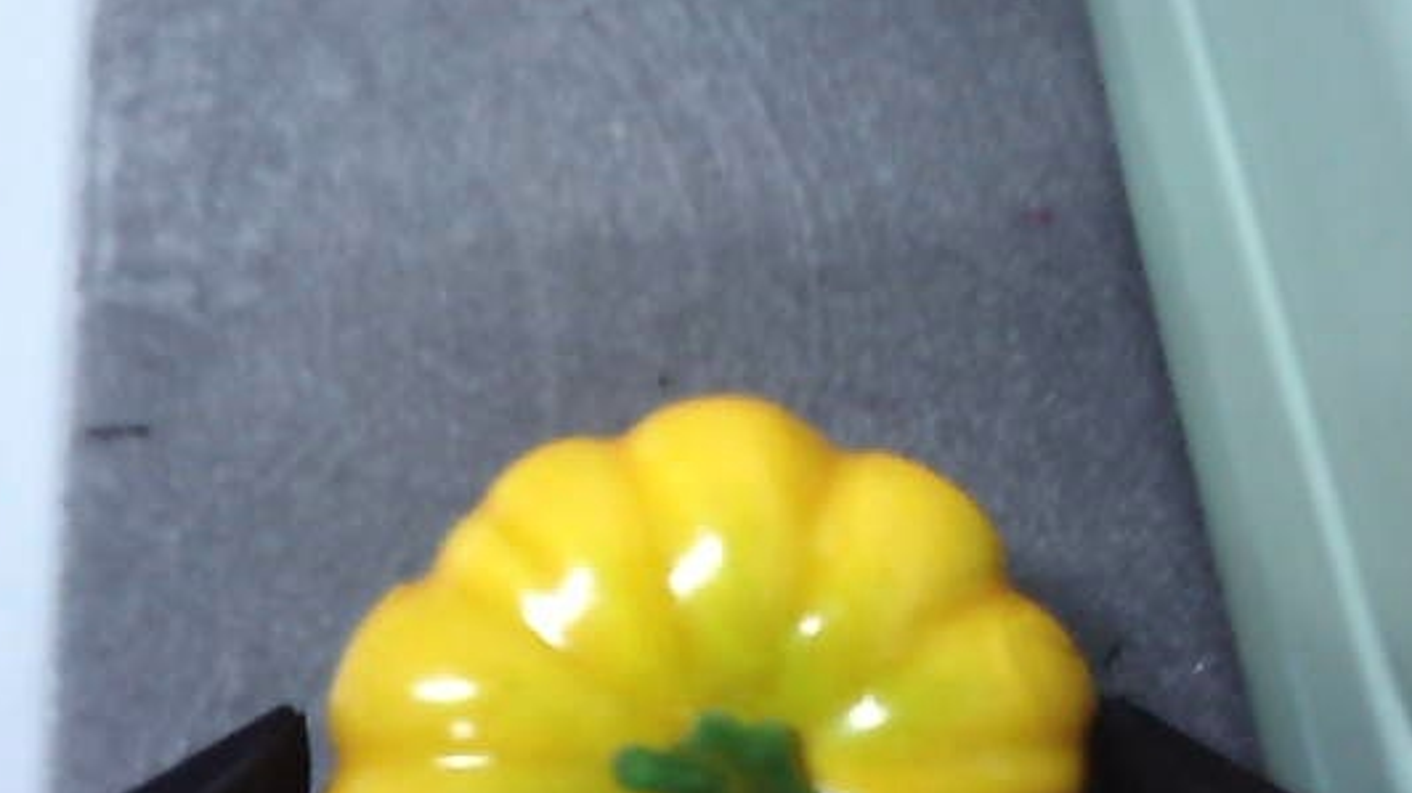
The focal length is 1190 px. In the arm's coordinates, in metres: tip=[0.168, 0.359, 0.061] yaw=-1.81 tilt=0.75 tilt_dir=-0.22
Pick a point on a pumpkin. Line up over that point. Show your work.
Pumpkin: at (707, 754)
Going straight down, the gripper lands at: (710, 744)
Error right in the image ≈ 0.000 m
Error up in the image ≈ -0.004 m
Image right, in the arm's axes = (cos(yaw), sin(yaw)) = (cos(-1.81), sin(-1.81)) = (-0.237, -0.972)
Image up, in the arm's axes = (-sin(yaw), cos(yaw)) = (0.972, -0.237)
Move = error right × image right + error up × image up = 0.000 × (-0.237, -0.972) + (-0.004) × (0.972, -0.237) = (-0.004, 0.001) m
Goal = tip + move = (0.168, 0.359) + (-0.004, 0.001) = (0.164, 0.360) m
Length of the move = √((-0.004)² + 0.001²) = 0.004 m
Already lined up (within 0.02 m)? 0.004 < 0.02, so yes
